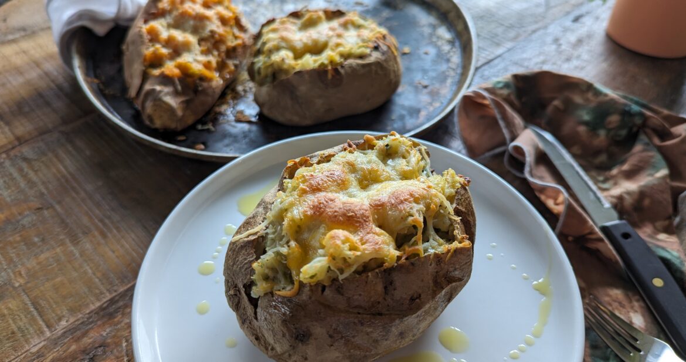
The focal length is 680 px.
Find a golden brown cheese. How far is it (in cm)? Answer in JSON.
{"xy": [357, 216], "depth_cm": 30.4}
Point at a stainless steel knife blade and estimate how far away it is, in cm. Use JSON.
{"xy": [576, 178], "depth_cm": 40.6}
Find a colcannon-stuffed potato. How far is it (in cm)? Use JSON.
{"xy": [322, 66], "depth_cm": 44.3}
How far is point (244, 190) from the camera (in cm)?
39.4
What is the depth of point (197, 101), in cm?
45.3
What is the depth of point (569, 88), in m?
0.450
